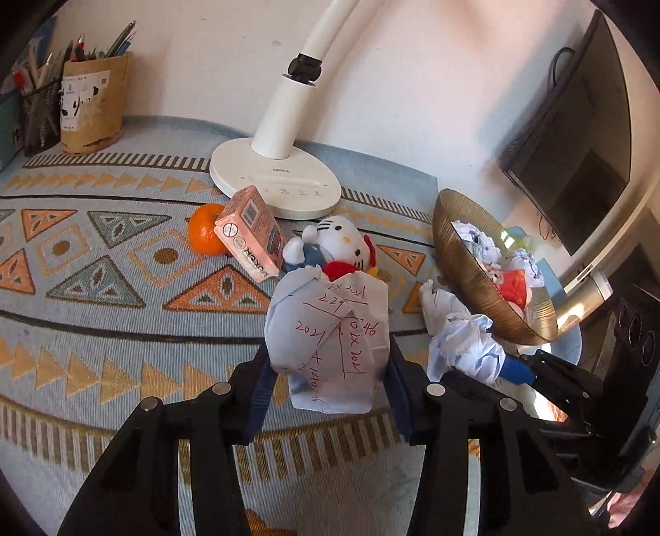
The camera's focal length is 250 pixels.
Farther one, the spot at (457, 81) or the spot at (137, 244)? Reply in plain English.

My answer is the spot at (457, 81).

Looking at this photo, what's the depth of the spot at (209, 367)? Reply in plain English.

Its depth is about 12.9 cm.

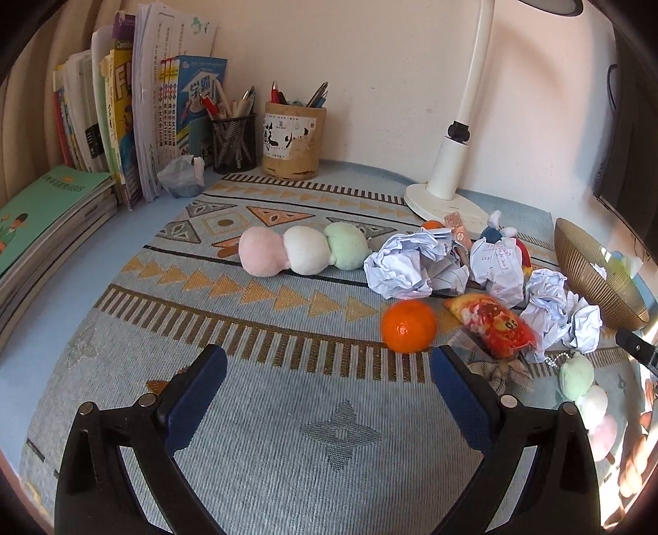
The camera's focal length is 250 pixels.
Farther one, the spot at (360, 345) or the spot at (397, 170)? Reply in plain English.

My answer is the spot at (397, 170).

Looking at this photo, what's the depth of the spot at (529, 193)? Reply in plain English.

Its depth is about 39.6 cm.

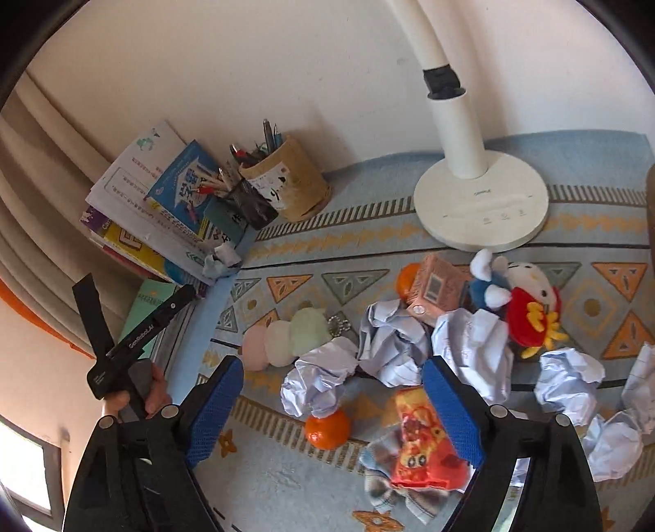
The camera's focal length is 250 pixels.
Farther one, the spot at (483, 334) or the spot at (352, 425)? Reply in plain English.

My answer is the spot at (352, 425).

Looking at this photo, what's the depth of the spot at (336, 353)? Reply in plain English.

Its depth is about 18.4 cm.

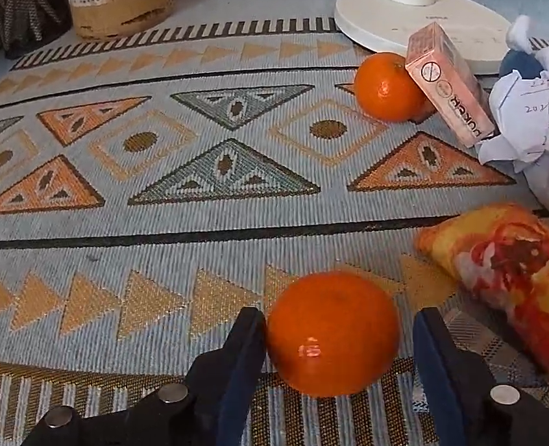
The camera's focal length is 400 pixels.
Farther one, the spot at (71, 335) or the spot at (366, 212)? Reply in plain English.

My answer is the spot at (366, 212).

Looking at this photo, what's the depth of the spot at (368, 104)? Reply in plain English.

Its depth is about 19.3 cm.

